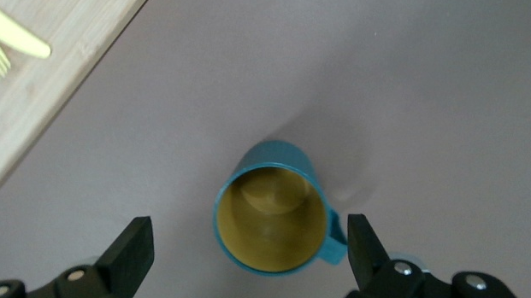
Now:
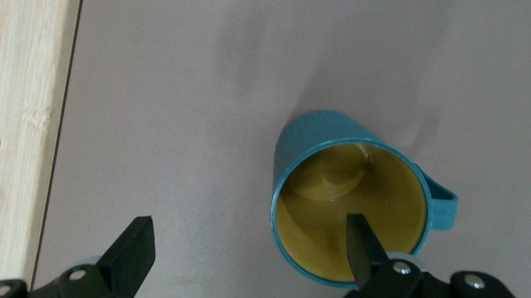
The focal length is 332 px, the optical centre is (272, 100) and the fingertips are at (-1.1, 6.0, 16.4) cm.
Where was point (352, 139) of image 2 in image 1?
[300, 172]
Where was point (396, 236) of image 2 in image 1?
[295, 253]
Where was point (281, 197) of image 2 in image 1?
[230, 190]
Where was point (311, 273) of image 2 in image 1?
[230, 253]
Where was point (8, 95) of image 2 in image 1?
[75, 24]
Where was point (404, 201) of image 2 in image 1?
[314, 232]
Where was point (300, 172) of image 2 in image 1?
[254, 180]
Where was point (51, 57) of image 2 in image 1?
[119, 13]
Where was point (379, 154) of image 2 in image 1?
[316, 194]
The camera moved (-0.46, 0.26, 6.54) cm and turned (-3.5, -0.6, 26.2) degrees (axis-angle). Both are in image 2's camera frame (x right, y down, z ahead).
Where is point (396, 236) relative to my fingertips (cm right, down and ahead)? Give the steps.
In image 1: (295, 253)
Lens distortion: small
With the camera's turn undone = (295, 253) rotated by (3.5, 0.6, -26.2) degrees = (357, 204)
Disparity in x = 357 − 396 = -39 px
Pixels from centre = 357 − 272 = 85 px
Depth = (focal length × move right − pixels from centre × move ahead) ÷ disparity = (332 × (-0.46) − 85 × 6.54) ÷ (-39) = (-152.72 − 555.9) ÷ (-39) = -708.62 ÷ (-39) = 18.2 cm
Right of the camera = (x − centre x) × depth ÷ focal length = (396 − 272) × 18.2 ÷ 332 = 6.8 cm
Down from the camera = (y − centre y) × depth ÷ focal length = (236 − 100) × 18.2 ÷ 332 = 7.5 cm
From the fingertips = (right, down, depth) − fingertips = (6.8, 7.5, 18.2) − (-1.1, 6.0, 16.4) = (7.9, 1.5, 1.8) cm
Would the fingertips close on that exact spot? no
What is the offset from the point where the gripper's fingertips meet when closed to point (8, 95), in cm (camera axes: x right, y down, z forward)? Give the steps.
In image 1: (75, 24)
Lens distortion: small
With the camera's turn undone = (75, 24) rotated by (3.5, 0.6, -26.2) degrees = (60, 98)
Disparity in x = 60 − 8 = 52 px
Pixels from centre = 60 − 272 = -212 px
Depth = (focal length × move right − pixels from centre × move ahead) ÷ disparity = (332 × (-0.46) − (-212) × 6.54) ÷ 52 = (-152.72 − (-1386.48)) ÷ 52 = 1233.76 ÷ 52 = 23.7 cm
Right of the camera ≈ -19.1 cm
Down from the camera ≈ -0.4 cm
From the fingertips = (right, down, depth) − fingertips = (-19.1, -0.4, 23.7) − (-1.1, 6.0, 16.4) = (-18.0, -6.4, 7.3) cm
Would the fingertips close on that exact spot? no
